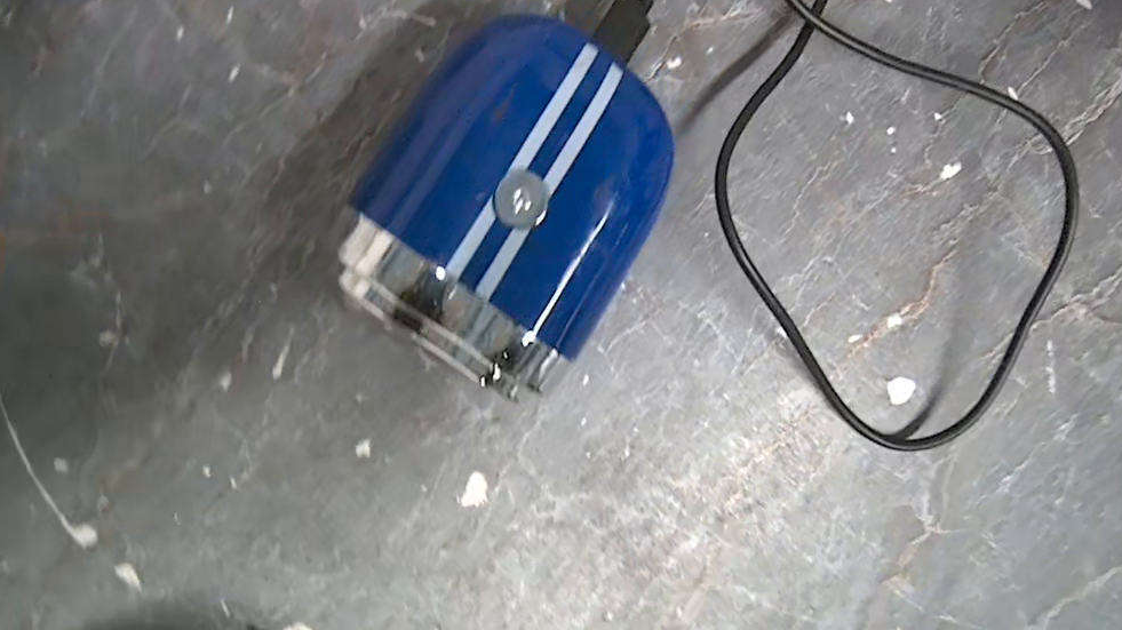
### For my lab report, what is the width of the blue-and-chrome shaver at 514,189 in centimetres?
5.3

